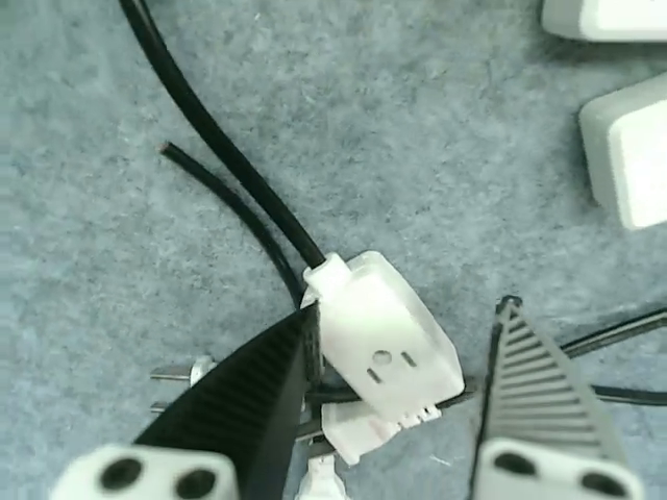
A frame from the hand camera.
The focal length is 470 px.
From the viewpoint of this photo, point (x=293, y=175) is 0.129 m away.
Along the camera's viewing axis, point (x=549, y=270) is 0.138 m out.
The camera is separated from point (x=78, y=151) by 0.130 m.
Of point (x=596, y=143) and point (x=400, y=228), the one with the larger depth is point (x=400, y=228).
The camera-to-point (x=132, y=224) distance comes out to 0.140 m.
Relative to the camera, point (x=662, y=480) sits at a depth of 0.180 m.
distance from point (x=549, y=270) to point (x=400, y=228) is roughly 0.046 m
